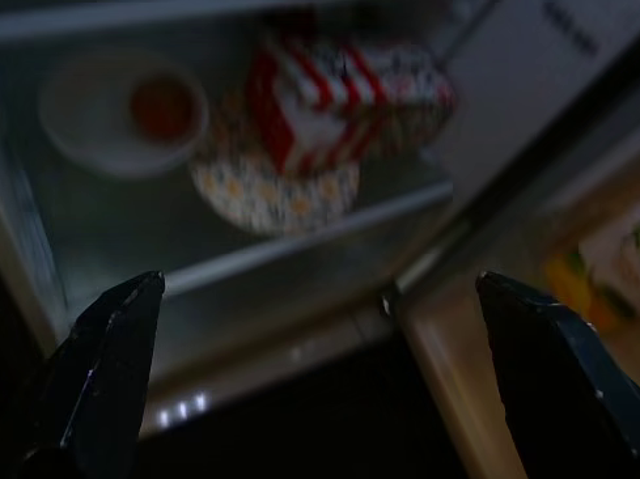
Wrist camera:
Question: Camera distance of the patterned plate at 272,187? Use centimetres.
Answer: 54.7

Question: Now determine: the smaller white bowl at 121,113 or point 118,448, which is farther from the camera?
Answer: smaller white bowl at 121,113

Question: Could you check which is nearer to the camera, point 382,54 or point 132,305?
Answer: point 132,305

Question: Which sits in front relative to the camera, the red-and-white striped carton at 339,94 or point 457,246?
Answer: red-and-white striped carton at 339,94

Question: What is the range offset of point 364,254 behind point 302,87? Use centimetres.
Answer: 28.0

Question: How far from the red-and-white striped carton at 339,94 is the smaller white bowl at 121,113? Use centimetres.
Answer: 21.2

